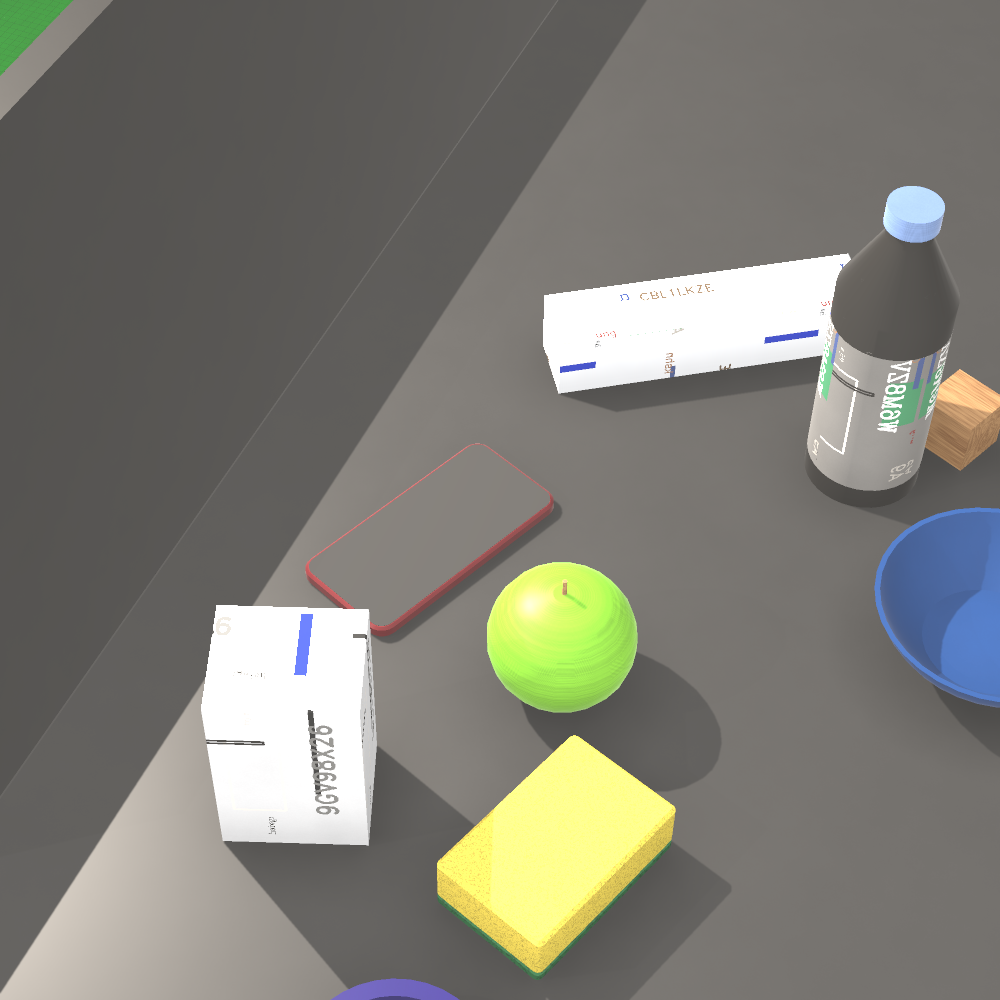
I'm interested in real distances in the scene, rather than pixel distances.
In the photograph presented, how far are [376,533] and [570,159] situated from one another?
1.192 feet

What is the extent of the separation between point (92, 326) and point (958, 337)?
1.757ft

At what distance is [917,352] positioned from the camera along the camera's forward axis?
111.1 cm

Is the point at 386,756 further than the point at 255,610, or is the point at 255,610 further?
the point at 386,756

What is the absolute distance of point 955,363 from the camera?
1284mm

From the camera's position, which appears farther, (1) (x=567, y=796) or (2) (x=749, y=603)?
(2) (x=749, y=603)

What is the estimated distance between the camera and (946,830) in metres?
1.059

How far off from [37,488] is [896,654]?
1.680 ft

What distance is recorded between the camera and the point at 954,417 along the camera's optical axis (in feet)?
3.951

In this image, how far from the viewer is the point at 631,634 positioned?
1075mm

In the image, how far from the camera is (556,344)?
4.084 ft

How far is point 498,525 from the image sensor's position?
1181 mm

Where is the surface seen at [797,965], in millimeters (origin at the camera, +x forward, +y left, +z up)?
(1007, -145, -227)

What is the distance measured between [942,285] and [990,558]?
164mm

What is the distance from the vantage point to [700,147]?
1420mm

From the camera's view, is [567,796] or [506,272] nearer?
[567,796]

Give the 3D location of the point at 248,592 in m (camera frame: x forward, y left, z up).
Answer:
(1.157, 0.141, -0.052)
